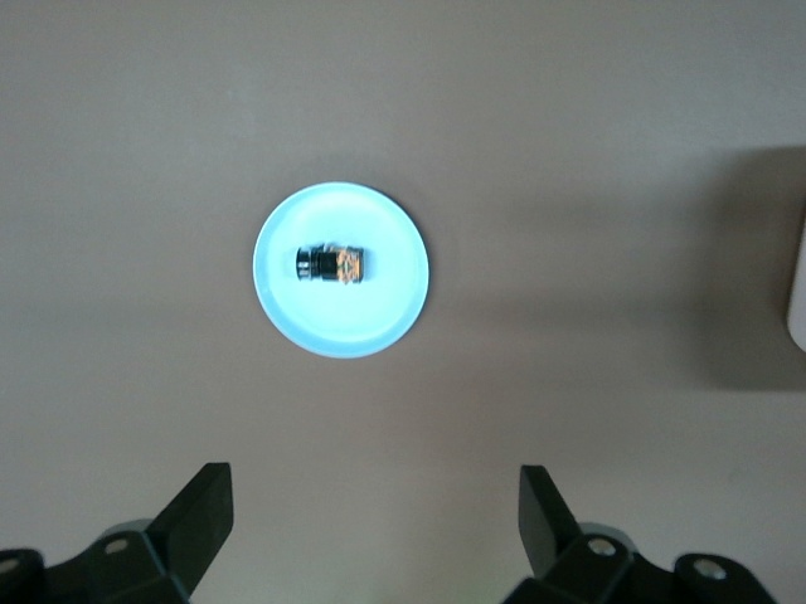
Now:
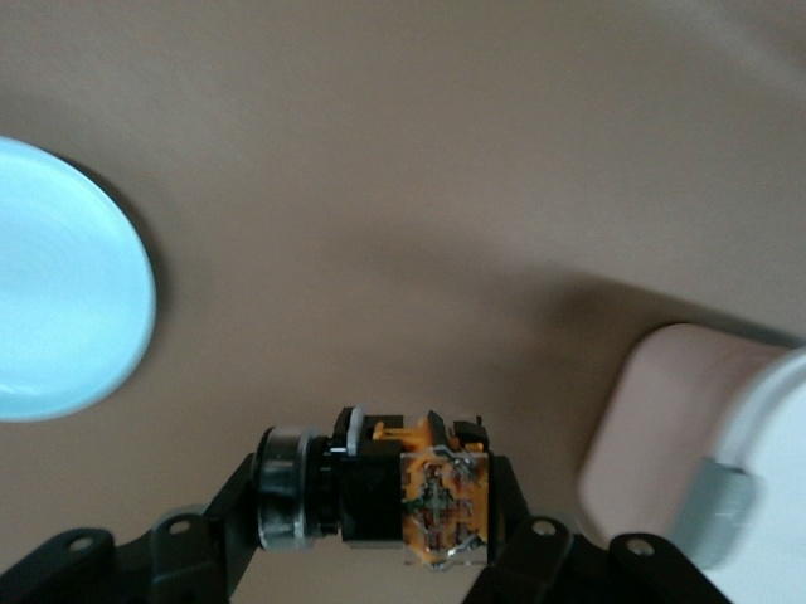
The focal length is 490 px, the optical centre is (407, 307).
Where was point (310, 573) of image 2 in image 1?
[567, 436]
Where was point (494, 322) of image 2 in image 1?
[669, 211]
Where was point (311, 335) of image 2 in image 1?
[530, 256]
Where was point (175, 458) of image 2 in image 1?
[456, 365]
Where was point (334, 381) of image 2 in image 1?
[554, 287]
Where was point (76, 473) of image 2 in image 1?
[397, 386]
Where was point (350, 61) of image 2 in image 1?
[514, 54]
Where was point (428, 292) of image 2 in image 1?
[610, 202]
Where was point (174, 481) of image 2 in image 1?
[458, 381]
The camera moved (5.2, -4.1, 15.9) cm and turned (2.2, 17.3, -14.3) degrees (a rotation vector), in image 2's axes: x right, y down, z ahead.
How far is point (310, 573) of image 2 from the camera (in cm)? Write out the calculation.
Same point in image 1: (567, 436)
Lens distortion: small
With the camera's turn undone = (567, 436) rotated by (-2.2, -17.3, 14.3) degrees = (379, 467)
Parallax in y = 467 - 573 = -106 px
Pixels from centre = 467 - 307 = 160 px
Depth = (focal length * move down - pixels from centre * move ahead) / parallax = (490 * (-4.1) - 160 * 15.9) / (-106) = (-2009 - 2544) / (-106) = -4553 / (-106) = 43.0 cm
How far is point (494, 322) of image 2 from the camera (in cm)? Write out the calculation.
Same point in image 1: (669, 211)
Lens distortion: small
With the camera's turn undone = (669, 211) rotated by (-2.2, -17.3, 14.3) degrees = (512, 282)
Parallax in y = 282 - 322 = -40 px
Pixels from centre = 282 - 307 = -25 px
Depth = (focal length * move down - pixels from centre * move ahead) / parallax = (490 * (-4.1) - (-25) * 15.9) / (-40) = (-2009 - (-397.5)) / (-40) = -1611.5 / (-40) = 40.3 cm
